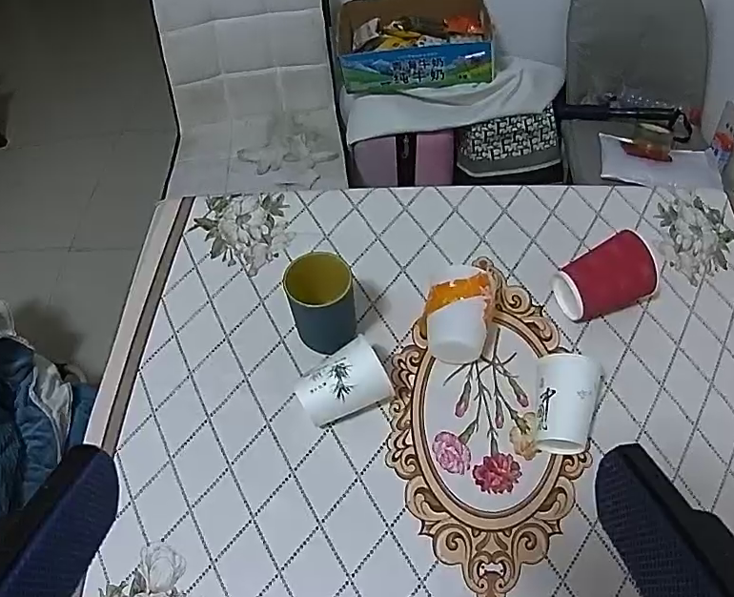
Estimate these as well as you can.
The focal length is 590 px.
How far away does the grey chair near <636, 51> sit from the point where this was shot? Its depth is about 123.2cm.
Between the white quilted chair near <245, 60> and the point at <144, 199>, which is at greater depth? Looks like the point at <144, 199>.
